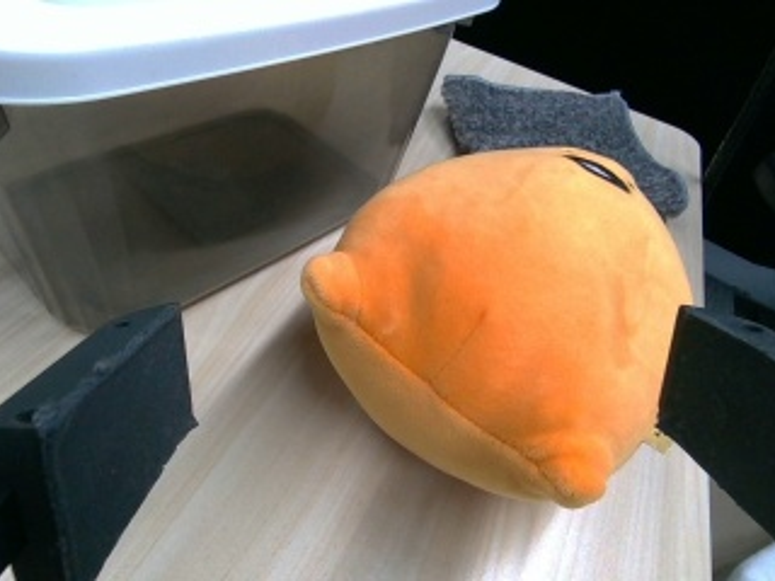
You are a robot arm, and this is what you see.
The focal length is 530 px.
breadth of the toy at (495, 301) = 12.0 centimetres
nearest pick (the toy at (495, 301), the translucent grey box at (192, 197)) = The toy
